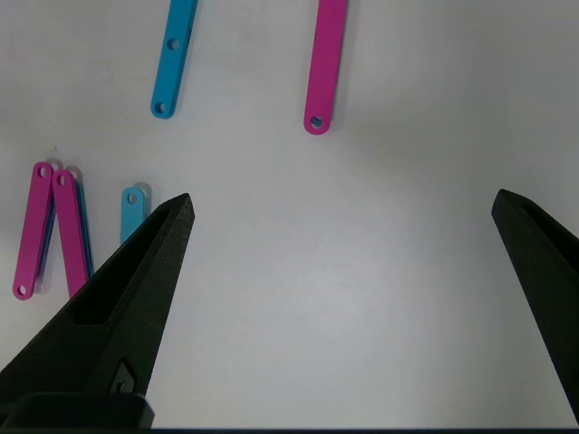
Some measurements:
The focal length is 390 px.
[request] Less than 5 inches from the camera: is that where the spot at pixel (484, 76) is?
[reply] No.
[request] Can you estimate how far the spot at pixel (440, 146) is from the spot at pixel (173, 176)? (Unit: inches) No need to be exact.
[reply] roughly 8 inches
[request] From the camera, how far is the spot at pixel (102, 40)? (Unit: inches) No need to be exact.
[reply] About 13 inches.
[request] distance camera the spot at pixel (168, 164)
(Unit: inches) No need to be exact.
[reply] It's about 13 inches away.
